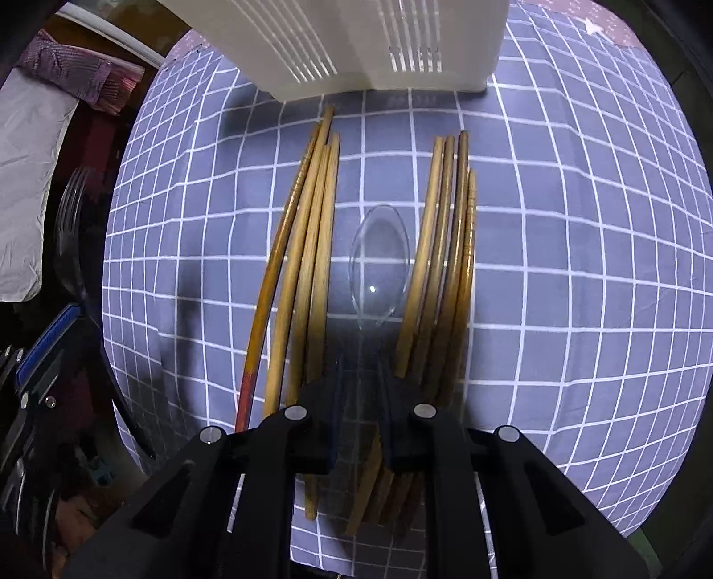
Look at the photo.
- How far into the scene is the point at x=454, y=423, counting from the camera, in m? Leave out the unit.
= 0.073
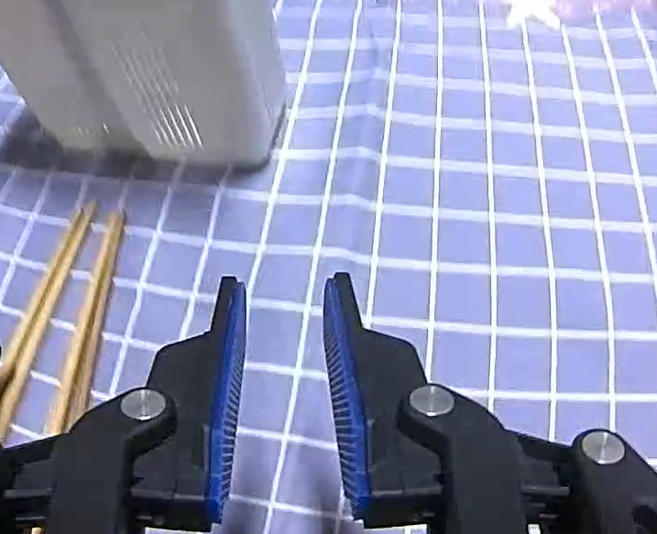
- How far into the scene is the point at x=49, y=451, counting from the camera, in m? Leave out the unit.
= 0.076
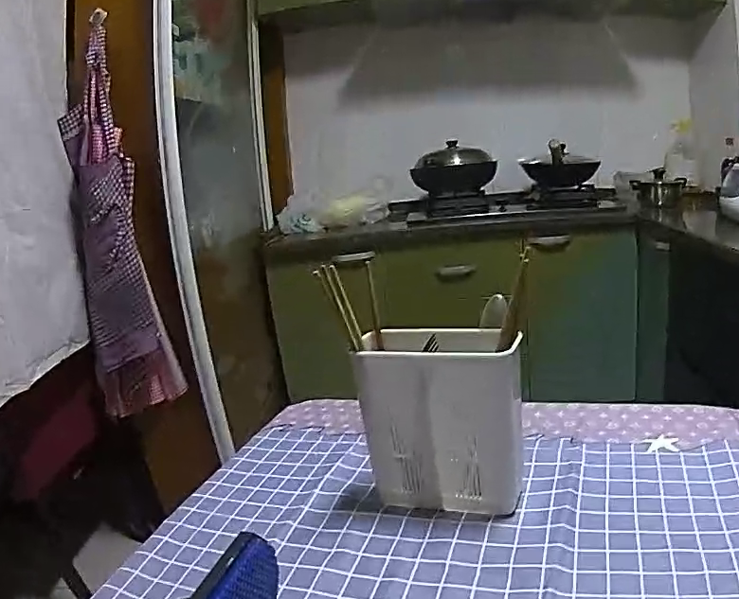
- How far into the scene is the point at x=220, y=499, counting from the camera, in m? Leave out the unit.
= 0.589
